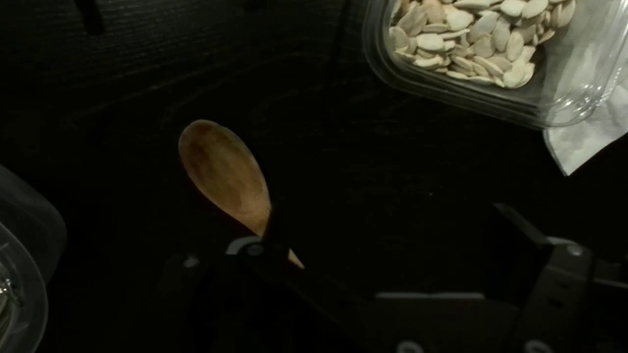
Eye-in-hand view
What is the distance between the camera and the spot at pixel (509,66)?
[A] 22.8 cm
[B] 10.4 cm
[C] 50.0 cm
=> [A]
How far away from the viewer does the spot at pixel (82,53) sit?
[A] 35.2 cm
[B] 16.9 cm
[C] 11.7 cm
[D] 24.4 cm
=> [D]
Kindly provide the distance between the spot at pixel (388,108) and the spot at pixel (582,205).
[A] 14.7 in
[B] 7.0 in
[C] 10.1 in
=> [B]
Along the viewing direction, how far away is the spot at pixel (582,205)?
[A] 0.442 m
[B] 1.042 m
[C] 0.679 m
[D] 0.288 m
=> [D]
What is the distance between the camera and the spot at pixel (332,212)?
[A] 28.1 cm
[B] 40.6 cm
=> [A]
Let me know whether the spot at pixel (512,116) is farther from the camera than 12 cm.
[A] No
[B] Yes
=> [B]
